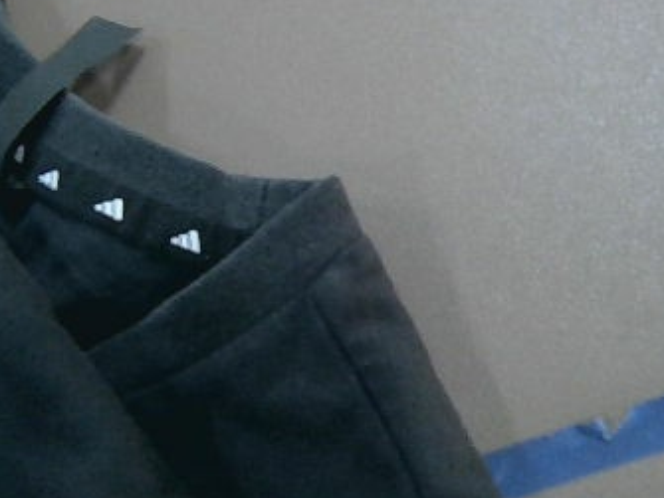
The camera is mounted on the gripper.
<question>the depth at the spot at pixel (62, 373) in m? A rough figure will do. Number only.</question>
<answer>0.18</answer>
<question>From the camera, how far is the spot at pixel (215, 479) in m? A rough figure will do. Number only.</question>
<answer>0.18</answer>
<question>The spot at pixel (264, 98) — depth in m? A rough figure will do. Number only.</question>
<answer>0.23</answer>
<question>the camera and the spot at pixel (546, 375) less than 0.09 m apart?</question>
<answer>Nope.</answer>
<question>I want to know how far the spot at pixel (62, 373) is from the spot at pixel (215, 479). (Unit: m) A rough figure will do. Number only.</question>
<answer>0.04</answer>
